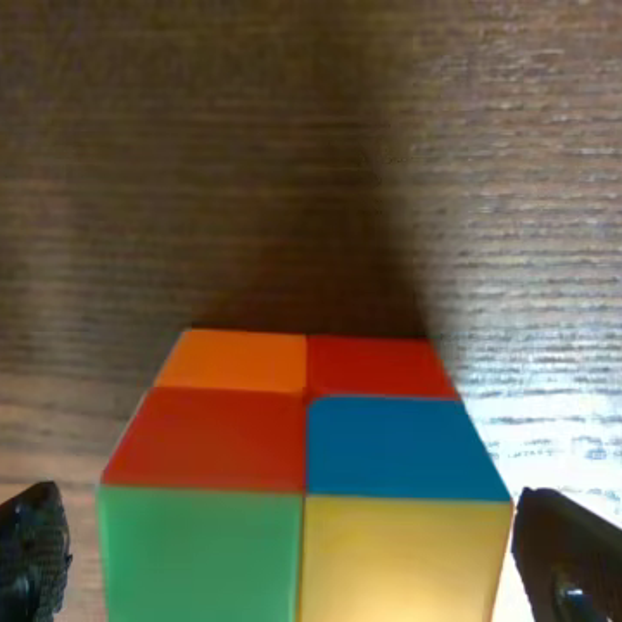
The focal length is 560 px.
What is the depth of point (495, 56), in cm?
9.7
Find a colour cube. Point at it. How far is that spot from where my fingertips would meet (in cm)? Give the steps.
Where the fingertips would meet: pixel (296, 514), depth ~ 9.5 cm
Colour cube: pixel (308, 507), depth ~ 6.6 cm
Forward = object depth - fingertip depth = 6.6 - 9.5 = -2.9 cm
Right of the fingertips ~ 0.1 cm
Down from the fingertips ~ -1.1 cm
Distance = sqrt(forward**2 + right**2 + down**2) = sqrt((-2.9)**2 + 0.1**2 + (-1.1)**2) = 3.1 cm
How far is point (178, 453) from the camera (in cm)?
7.2
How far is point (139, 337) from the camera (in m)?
0.115
